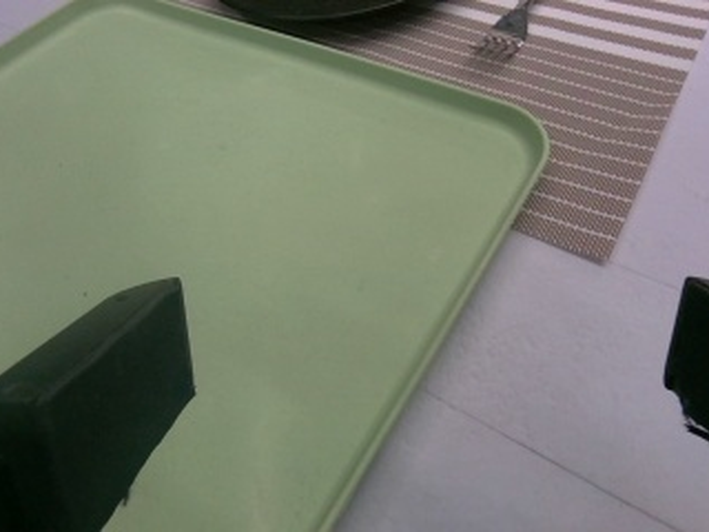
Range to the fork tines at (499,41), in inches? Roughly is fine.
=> Along the camera's viewing axis, the fork tines at (499,41) is 12 inches out.
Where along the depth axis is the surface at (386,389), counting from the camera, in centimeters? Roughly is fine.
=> The camera sees the surface at (386,389) at a depth of 19 centimeters.
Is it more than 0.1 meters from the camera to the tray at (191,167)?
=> yes
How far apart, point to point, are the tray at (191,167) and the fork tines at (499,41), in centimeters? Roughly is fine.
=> The tray at (191,167) and the fork tines at (499,41) sit about 21 centimeters from each other.
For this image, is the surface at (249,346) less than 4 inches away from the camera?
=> no
